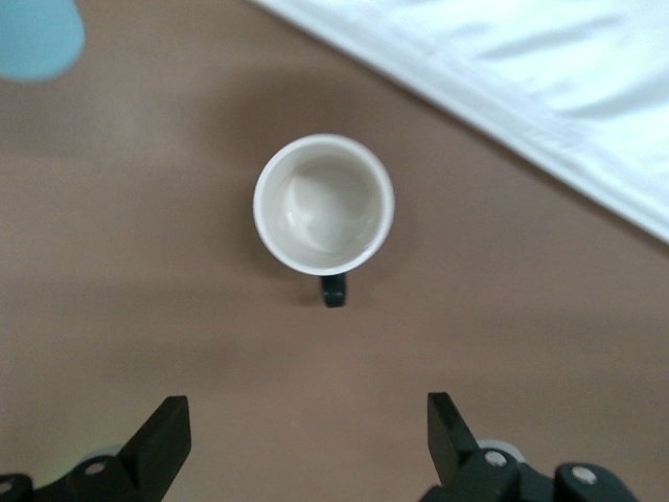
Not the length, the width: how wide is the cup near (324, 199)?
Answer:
~9.0 centimeters
